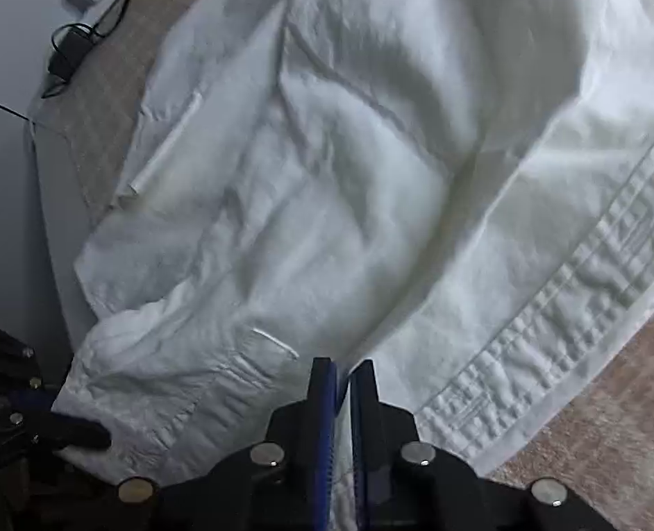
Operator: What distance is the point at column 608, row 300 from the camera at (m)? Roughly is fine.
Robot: 0.12
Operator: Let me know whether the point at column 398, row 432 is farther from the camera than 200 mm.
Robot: No
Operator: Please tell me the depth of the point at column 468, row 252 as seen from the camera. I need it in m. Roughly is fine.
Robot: 0.14
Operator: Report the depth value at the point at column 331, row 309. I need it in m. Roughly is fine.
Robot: 0.16
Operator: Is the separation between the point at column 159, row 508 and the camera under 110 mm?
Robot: Yes
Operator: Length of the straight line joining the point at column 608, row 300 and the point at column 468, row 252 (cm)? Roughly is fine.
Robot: 5
